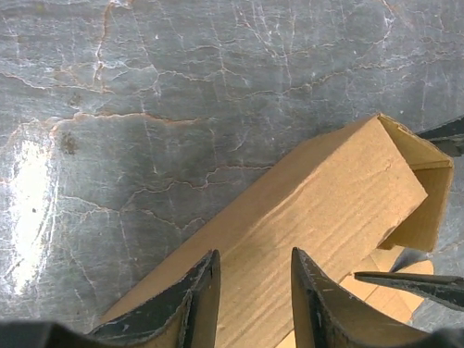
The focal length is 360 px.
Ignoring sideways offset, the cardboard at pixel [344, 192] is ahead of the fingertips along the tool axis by 0.036 m.
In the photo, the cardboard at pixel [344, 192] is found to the right of the gripper.
